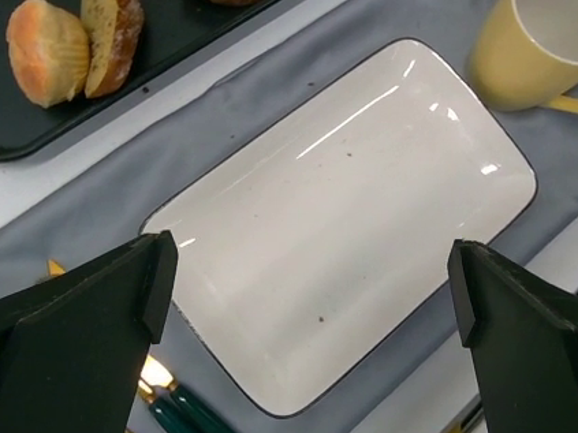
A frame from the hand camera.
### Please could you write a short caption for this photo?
Gripper poised over a table setting

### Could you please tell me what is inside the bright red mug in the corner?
The mug in the corner is actually yellow rather than red, and it looks empty.

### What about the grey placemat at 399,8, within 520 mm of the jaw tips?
yes

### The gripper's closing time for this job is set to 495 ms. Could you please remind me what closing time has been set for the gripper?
The gripper's closing time is set to 495 ms.

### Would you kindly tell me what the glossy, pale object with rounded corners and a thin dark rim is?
It is a rectangular plate.

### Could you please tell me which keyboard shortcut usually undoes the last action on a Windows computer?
Ctrl+Z

